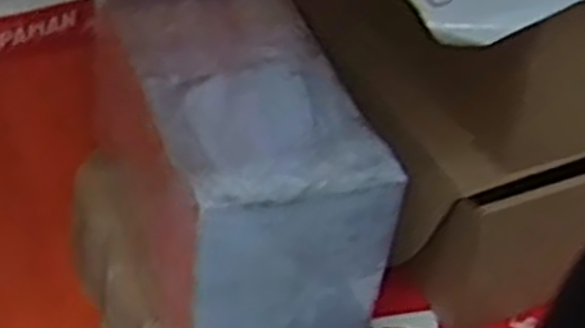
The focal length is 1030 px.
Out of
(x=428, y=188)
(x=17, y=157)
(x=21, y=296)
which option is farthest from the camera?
(x=17, y=157)

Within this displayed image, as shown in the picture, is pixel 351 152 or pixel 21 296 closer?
pixel 351 152

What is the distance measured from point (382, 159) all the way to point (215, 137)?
0.083 m

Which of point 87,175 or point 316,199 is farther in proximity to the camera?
point 87,175

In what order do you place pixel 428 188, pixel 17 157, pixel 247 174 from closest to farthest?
pixel 247 174 < pixel 428 188 < pixel 17 157

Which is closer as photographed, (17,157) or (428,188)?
(428,188)

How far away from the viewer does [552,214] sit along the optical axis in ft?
1.899

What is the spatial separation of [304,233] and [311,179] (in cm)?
2.7

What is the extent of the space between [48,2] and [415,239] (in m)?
0.415

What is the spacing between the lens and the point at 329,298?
53.8 centimetres

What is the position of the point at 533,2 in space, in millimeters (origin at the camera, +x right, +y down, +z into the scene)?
(111, -75, 483)

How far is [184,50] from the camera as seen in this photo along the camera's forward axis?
0.569 metres

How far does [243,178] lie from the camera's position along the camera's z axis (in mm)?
485

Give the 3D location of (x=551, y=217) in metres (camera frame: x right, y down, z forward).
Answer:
(0.143, 0.030, 0.581)

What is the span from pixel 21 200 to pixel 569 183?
382 mm

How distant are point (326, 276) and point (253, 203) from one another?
0.228 feet

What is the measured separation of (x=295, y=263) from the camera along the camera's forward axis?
50.7cm

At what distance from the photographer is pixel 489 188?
0.559 m

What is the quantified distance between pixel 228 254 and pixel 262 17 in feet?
0.556

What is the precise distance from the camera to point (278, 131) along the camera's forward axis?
509 mm

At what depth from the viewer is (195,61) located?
0.561 m

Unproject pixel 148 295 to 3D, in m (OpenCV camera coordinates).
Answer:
(-0.086, 0.079, 0.613)

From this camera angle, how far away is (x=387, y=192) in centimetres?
50.8
